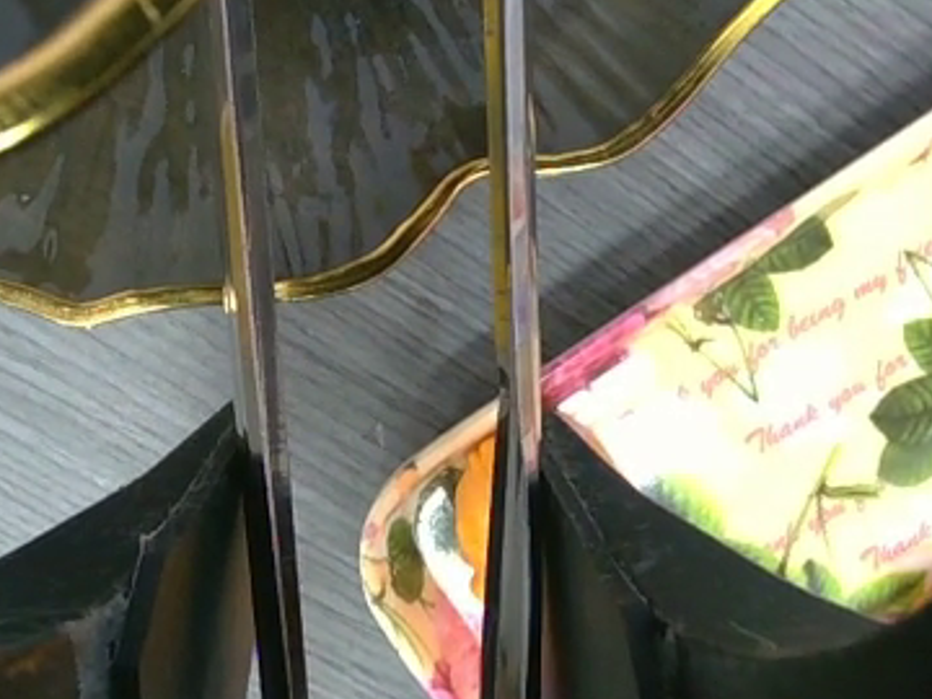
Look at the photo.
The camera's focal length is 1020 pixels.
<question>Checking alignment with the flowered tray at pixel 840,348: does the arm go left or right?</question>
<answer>Right, no doubt.</answer>
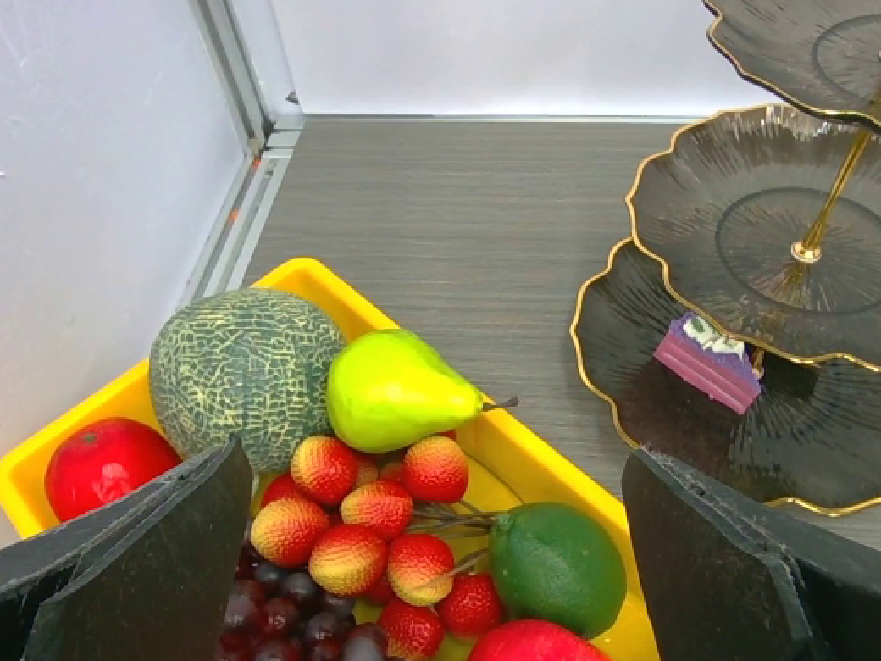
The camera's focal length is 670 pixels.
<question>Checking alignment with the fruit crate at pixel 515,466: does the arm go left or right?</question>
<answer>Right, no doubt.</answer>
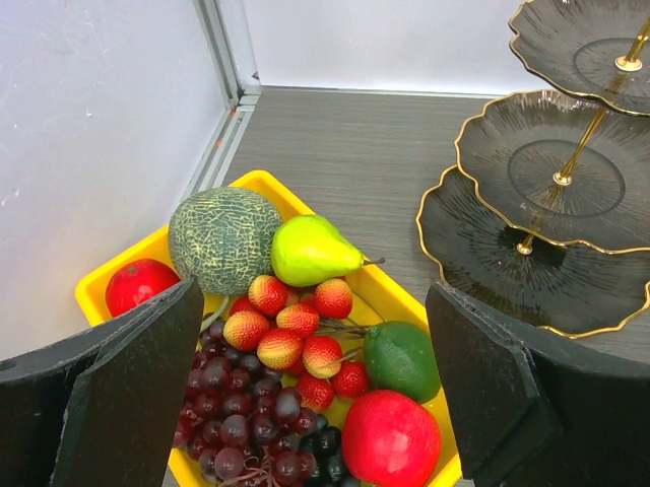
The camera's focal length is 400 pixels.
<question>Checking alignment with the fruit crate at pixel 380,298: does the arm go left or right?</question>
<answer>Right, no doubt.</answer>
